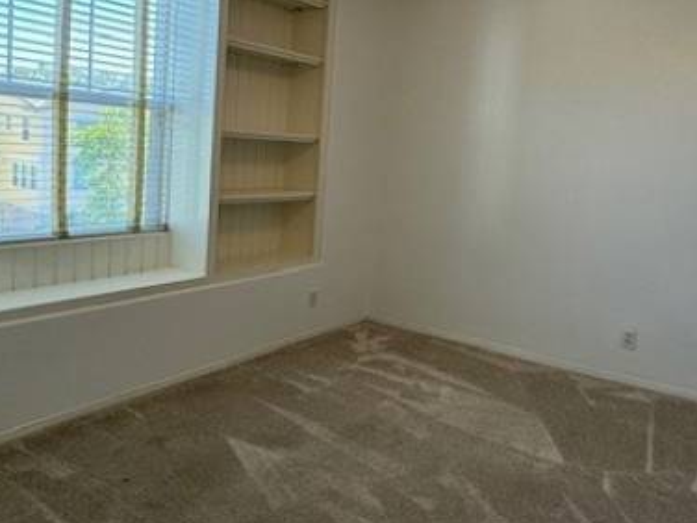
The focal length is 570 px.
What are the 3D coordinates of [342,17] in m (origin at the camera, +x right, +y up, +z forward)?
(-0.02, 1.62, 3.65)

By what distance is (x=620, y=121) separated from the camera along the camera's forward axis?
10.1 feet

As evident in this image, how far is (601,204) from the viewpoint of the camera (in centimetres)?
321

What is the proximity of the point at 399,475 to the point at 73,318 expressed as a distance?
156 cm

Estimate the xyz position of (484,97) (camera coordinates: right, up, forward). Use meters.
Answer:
(0.91, 1.09, 3.59)

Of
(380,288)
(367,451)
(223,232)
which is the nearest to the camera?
(367,451)

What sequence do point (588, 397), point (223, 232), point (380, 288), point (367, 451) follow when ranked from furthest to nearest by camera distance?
point (380, 288)
point (223, 232)
point (588, 397)
point (367, 451)

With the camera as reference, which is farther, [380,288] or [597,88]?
[380,288]

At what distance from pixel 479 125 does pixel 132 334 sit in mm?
2342

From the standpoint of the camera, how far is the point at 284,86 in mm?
3779

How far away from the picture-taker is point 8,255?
2.82m

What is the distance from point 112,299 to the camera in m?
2.89

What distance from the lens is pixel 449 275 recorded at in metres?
3.94

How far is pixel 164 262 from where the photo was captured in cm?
341

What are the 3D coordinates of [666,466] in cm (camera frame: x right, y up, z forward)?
(138, -87, 240)

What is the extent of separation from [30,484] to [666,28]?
356cm

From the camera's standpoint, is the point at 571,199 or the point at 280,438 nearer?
the point at 280,438

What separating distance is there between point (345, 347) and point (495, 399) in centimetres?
109

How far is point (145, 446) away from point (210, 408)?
38 centimetres

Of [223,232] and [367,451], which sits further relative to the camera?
[223,232]

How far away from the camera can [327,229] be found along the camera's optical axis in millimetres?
3924

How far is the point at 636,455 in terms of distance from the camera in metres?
2.49

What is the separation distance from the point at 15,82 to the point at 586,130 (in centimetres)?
290
